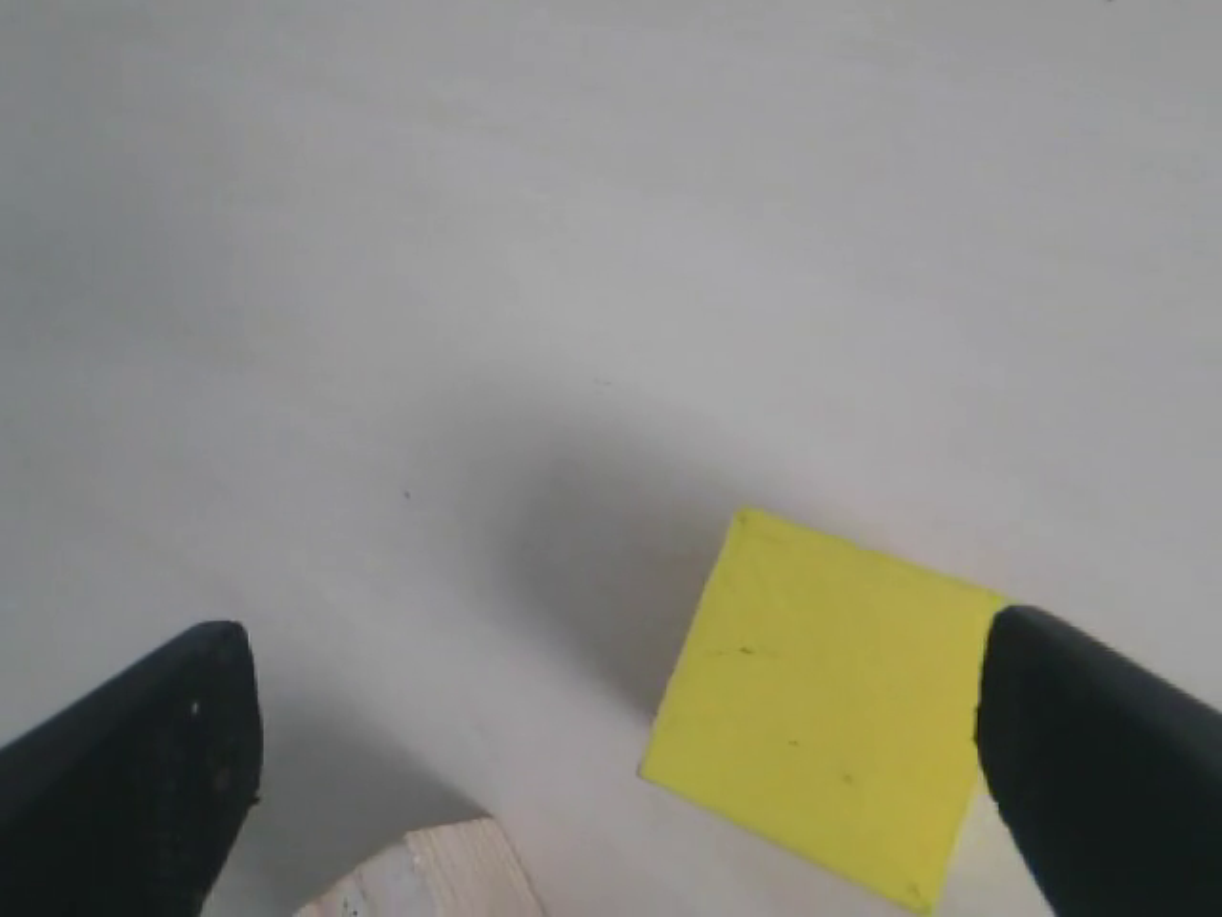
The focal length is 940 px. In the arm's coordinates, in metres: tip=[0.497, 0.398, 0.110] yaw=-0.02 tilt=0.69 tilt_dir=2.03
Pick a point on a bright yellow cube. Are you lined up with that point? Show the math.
Bright yellow cube: pixel (827, 728)
Where the gripper would land if lowered straight down: (744, 675)
Error right in the picture ≈ 0.016 m
Error up in the picture ≈ -0.010 m
Picture right, in the arm's axes = (cos(yaw), sin(yaw)) = (cos(-0.02), sin(-0.02)) = (1.000, -0.020)
Picture up, in the arm's axes = (-sin(yaw), cos(yaw)) = (0.020, 1.000)
Move = error right * picture right + error up * picture up = 0.016 * (1.000, -0.020) + (-0.010) * (0.020, 1.000) = (0.016, -0.010) m
Goal = tip + move = (0.497, 0.398) + (0.016, -0.010) = (0.513, 0.388) m
Distance to move = sqrt(0.016^2 + (-0.010)^2) = 0.019 m
Lined up (within 0.02 m)? 0.019 < 0.02, so yes
